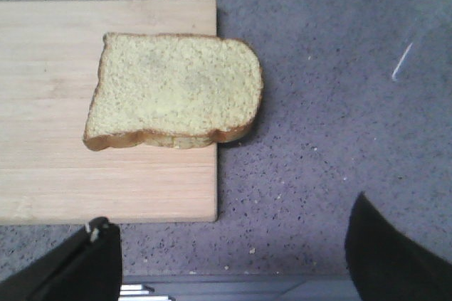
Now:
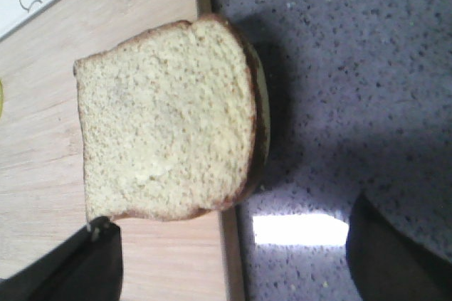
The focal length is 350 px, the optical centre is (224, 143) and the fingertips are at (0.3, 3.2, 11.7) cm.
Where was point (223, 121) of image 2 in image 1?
[241, 87]
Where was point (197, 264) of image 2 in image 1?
[189, 179]
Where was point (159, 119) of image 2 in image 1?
[189, 78]
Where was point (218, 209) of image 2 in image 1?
[228, 134]
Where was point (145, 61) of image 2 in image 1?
[183, 47]
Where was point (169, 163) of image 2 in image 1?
[193, 104]
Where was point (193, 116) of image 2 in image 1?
[219, 81]
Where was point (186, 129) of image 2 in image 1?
[212, 87]
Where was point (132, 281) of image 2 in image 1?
[111, 198]
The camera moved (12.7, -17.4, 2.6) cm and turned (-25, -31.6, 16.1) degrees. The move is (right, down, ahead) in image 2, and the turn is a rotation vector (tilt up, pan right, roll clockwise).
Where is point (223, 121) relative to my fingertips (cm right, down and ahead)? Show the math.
Same point in image 1: (241, 87)
Lens distortion: small
Corrected for the turn = (241, 87) rotated by (25, 31.6, -16.1) degrees = (440, -171)
Parallax in y = -171 - 121 = -292 px
Pixels from centre = -171 - 143 = -314 px
Depth = (focal length · move down - pixels from centre · move ahead) / parallax = (350 · (-17.4) - (-314) · 2.6) / (-292) = (-6090 - (-816.4)) / (-292) = -5273.6 / (-292) = 18.1 cm
Right of the camera = (x - centre x) · depth / focal length = (223 - 224) · 18.1 / 350 = -0.1 cm
Down from the camera = (y - centre y) · depth / focal length = (121 - 143) · 18.1 / 350 = -1.1 cm
From the fingertips = (right, down, depth) - fingertips = (-0.1, -1.1, 18.1) - (0.3, 3.2, 11.7) = (-0.4, -4.3, 6.4) cm
Would closing now pinch that exact spot? no
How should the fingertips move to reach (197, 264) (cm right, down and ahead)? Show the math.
Same point in image 1: (189, 179)
Lens distortion: small
Corrected for the turn = (189, 179) rotated by (25, 31.6, -16.1) degrees = (387, -7)
Parallax in y = -7 - 264 = -271 px
Pixels from centre = -7 - 143 = -150 px
Depth = (focal length · move down - pixels from centre · move ahead) / parallax = (350 · (-17.4) - (-150) · 2.6) / (-271) = (-6090 - (-390)) / (-271) = -5700 / (-271) = 21.0 cm
Right of the camera = (x - centre x) · depth / focal length = (197 - 224) · 21.0 / 350 = -1.6 cm
Down from the camera = (y - centre y) · depth / focal length = (264 - 143) · 21.0 / 350 = 7.3 cm
From the fingertips = (right, down, depth) - fingertips = (-1.6, 7.3, 21.0) - (0.3, 3.2, 11.7) = (-1.9, 4.1, 9.3) cm
Would closing now pinch that exact spot? no
